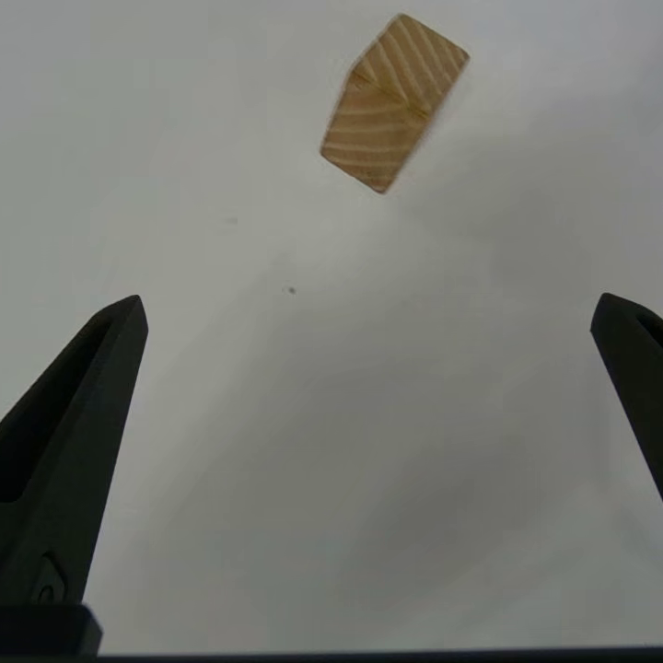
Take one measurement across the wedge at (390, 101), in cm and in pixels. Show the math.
Actual size ≈ 2.7 cm
Edges: (348, 76), (430, 126)
Apparent size = sqrt((430 - 348)^2 + (126 - 76)^2) = 96 px
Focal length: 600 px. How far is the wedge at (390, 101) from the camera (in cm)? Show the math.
Distance from the camera = focal length * actual size / apparent size = 600 * 2.7 / 96 = 16.9 cm
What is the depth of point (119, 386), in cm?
10.5
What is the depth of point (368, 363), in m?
0.202
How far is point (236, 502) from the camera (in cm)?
21.9
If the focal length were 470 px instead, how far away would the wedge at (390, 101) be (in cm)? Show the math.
Distance from the camera = focal length * actual size / apparent size = 470 * 2.7 / 96 = 13.2 cm
